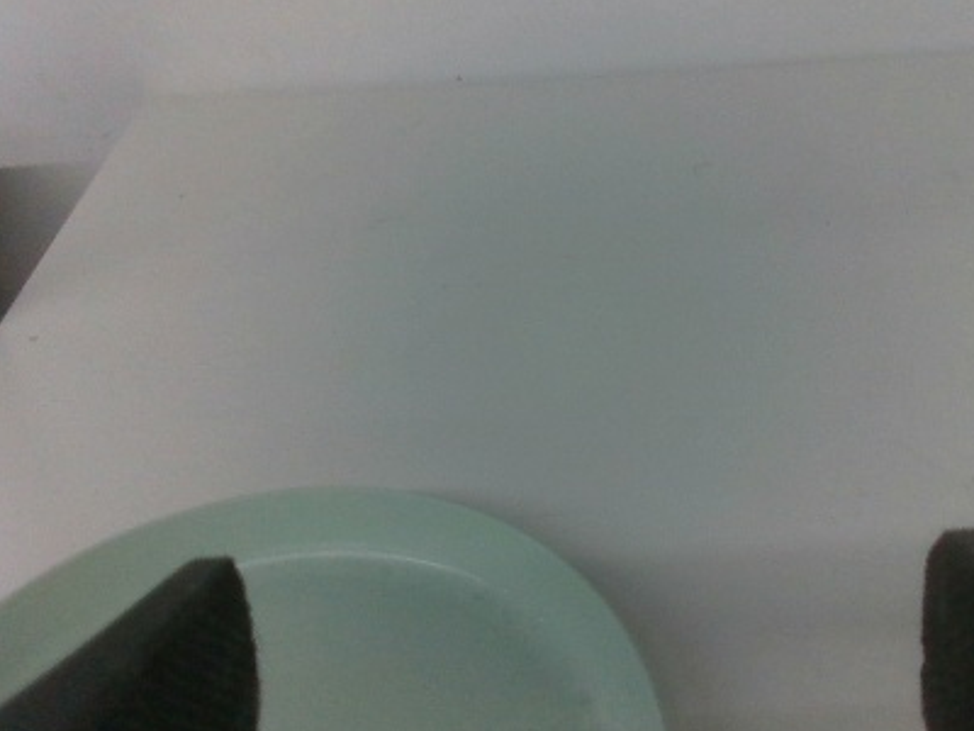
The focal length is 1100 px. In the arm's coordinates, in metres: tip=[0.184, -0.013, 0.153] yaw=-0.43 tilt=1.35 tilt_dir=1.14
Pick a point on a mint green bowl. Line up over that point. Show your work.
Mint green bowl: pixel (393, 649)
Going straight down, the gripper lands: below the picture
Offset right in the picture ≈ -0.048 m
Offset up in the picture ≈ 0.113 m
Picture right, in the arm's axes = (cos(yaw), sin(yaw)) = (cos(-0.43), sin(-0.43)) = (0.909, -0.417)
Picture up, in the arm's axes = (-sin(yaw), cos(yaw)) = (0.417, 0.909)
Move = offset right × picture right + offset up × picture up = -0.048 × (0.909, -0.417) + 0.113 × (0.417, 0.909) = (0.003, 0.123) m
Goal = tip + move = (0.184, -0.013) + (0.003, 0.123) = (0.187, 0.110) m
Distance to move = √(0.003² + 0.123²) = 0.123 m
Lined up before the move (within 0.02 m)? 0.123 ≥ 0.02, so no
